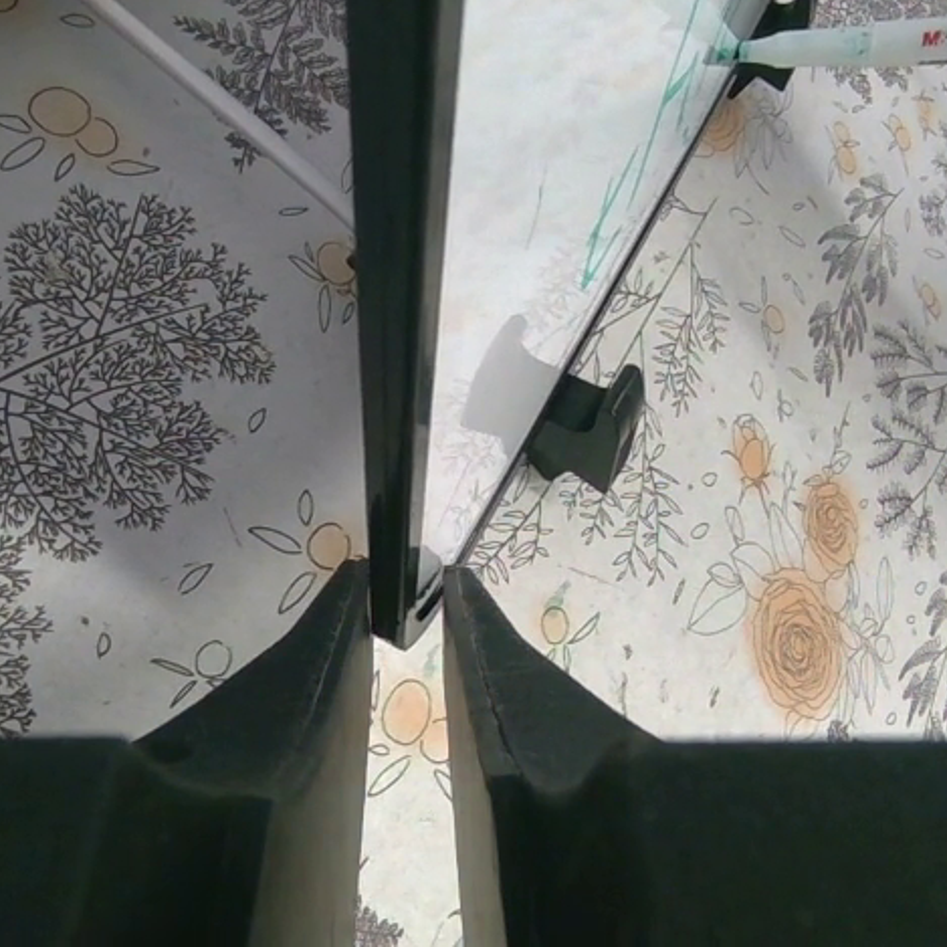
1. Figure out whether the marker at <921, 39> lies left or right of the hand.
Right
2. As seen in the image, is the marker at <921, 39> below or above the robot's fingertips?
Above
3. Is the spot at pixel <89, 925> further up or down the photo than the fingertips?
Down
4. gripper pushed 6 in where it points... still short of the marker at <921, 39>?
No
